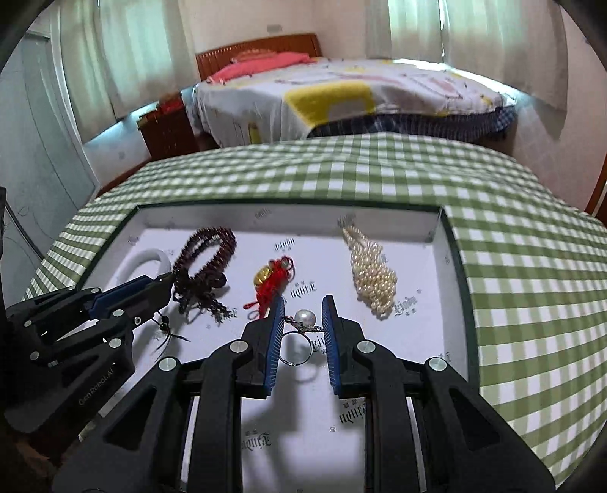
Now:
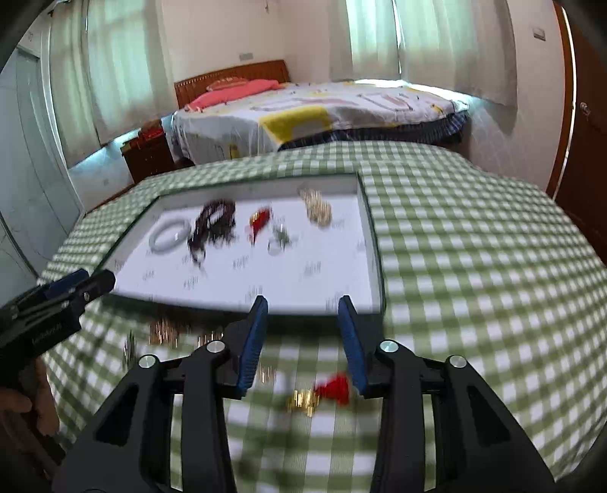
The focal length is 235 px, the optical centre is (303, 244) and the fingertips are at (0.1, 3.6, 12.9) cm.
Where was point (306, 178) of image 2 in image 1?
[349, 207]
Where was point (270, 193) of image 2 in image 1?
[291, 224]
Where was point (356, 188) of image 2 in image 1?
[434, 232]
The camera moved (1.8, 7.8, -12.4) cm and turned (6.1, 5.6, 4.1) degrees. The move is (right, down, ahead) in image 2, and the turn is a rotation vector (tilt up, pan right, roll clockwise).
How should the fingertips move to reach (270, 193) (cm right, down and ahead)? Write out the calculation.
In image 1: (291, 224)
Lens distortion: small
Corrected for the turn = (291, 224) rotated by (-6.1, -5.6, -4.1) degrees = (267, 251)
Shift in y = 251 − 193 = 58 px
Pixels from centre = 251 − 244 = 7 px
Depth = (focal length × move down − pixels from centre × move ahead) ÷ shift = (235 × 7.8 − 7 × (-12.4)) ÷ 58 = (1833 − (-86.8)) ÷ 58 = 1919.8 ÷ 58 = 33.1 cm
Right of the camera ≈ -4.8 cm
Down from the camera ≈ -7.4 cm
Offset = (right, down, depth) − fingertips = (-4.8, -7.4, 33.1) − (0.1, 3.6, 12.9) = (-4.9, -11.0, 20.2) cm
Between the fingers? no
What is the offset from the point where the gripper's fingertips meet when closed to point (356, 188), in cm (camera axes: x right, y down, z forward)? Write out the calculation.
In image 1: (434, 232)
Lens distortion: noticeable, but triangulation still works here
Corrected for the turn = (434, 232) rotated by (-6.1, -5.6, -4.1) degrees = (405, 249)
Shift in y = 249 − 188 = 61 px
Pixels from centre = 249 − 244 = 5 px
Depth = (focal length × move down − pixels from centre × move ahead) ÷ shift = (235 × 7.8 − 5 × (-12.4)) ÷ 61 = (1833 − (-62)) ÷ 61 = 1895 ÷ 61 = 31.1 cm
Right of the camera ≈ 7.3 cm
Down from the camera ≈ -7.8 cm
Offset = (right, down, depth) − fingertips = (7.3, -7.8, 31.1) − (0.1, 3.6, 12.9) = (7.2, -11.4, 18.2) cm
Between the fingers? no
